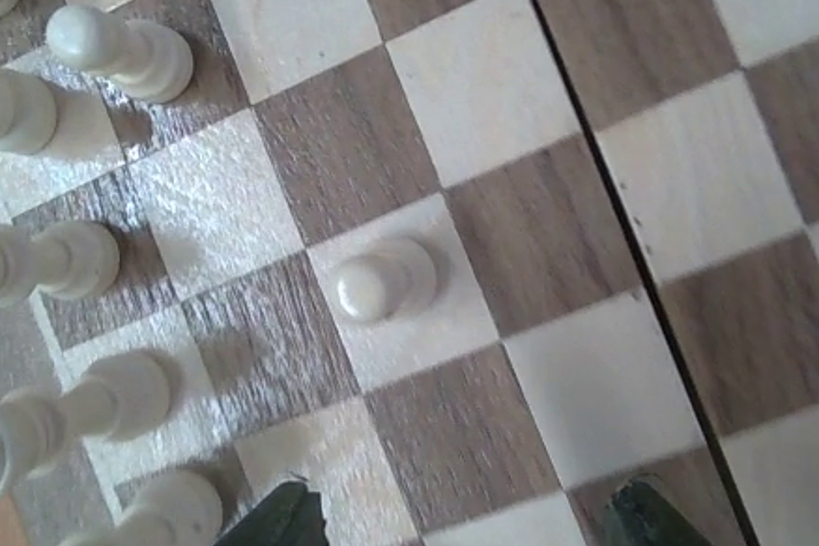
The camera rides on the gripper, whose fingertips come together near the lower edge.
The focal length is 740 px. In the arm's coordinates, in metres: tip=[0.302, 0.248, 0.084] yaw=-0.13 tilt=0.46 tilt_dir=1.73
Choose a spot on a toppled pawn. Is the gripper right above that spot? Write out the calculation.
Toppled pawn: pixel (139, 55)
Spot straight below the gripper: (495, 436)
Error right in the image: about -0.066 m
Error up in the image: about 0.071 m
Image right, in the arm's axes = (cos(yaw), sin(yaw)) = (cos(-0.13), sin(-0.13)) = (0.992, -0.130)
Image up, in the arm's axes = (-sin(yaw), cos(yaw)) = (0.130, 0.992)
Move = error right * image right + error up * image up = -0.066 * (0.992, -0.130) + 0.071 * (0.130, 0.992) = (-0.056, 0.079) m
Target = tip + move = (0.302, 0.248) + (-0.056, 0.079) = (0.246, 0.327) m
Length of the move = sqrt((-0.056)^2 + 0.079^2) = 0.097 m
Lined up (within 0.02 m)? 0.097 >= 0.02, so no
